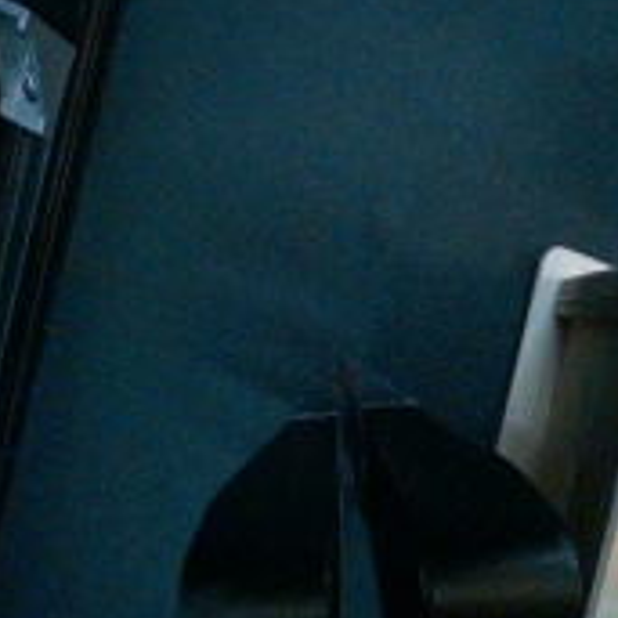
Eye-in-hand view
Is the tabletop at [305, 164] or the point at [251, 587] the nearer one?
The nearer one is the point at [251, 587].
What depth would a depth sensor at the camera report for the point at [124, 135], in millimeters?
The depth is 227 mm.
Tell me how far into the scene the point at [319, 601] sits, measured from the camera. (in millimeters)
The depth is 71 mm.
If you stretched a string from the tabletop at [305, 164] straight to the point at [482, 486], how long would it be, in millimeters?
Approximately 148 mm.
Looking at this photo, what's the depth of the point at [449, 572], in millimeters?
Around 71 mm.
How far away does the point at [439, 507] sit from the point where this was shot, in millimeters?
80 mm or so.
How far is it from the point at [319, 601] over to the point at [124, 135], in millimeters?
They're about 190 mm apart.
